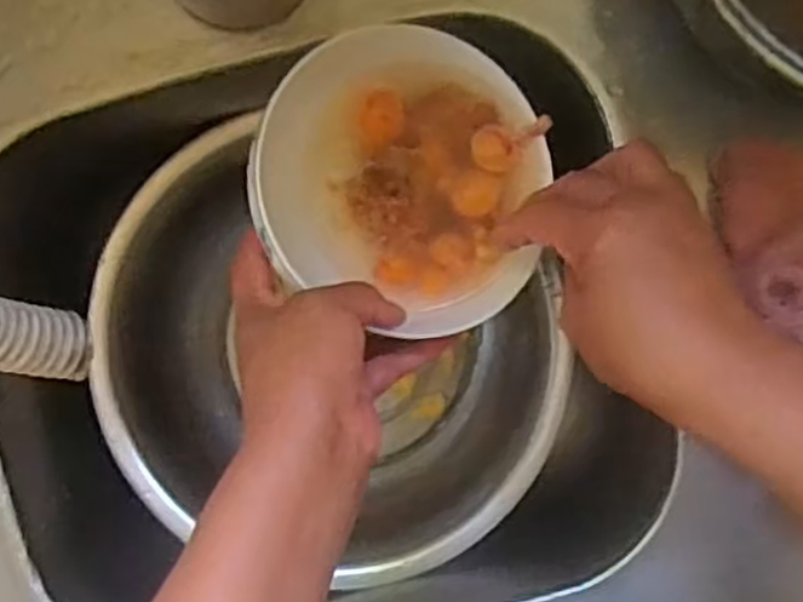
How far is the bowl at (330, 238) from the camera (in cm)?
46.8
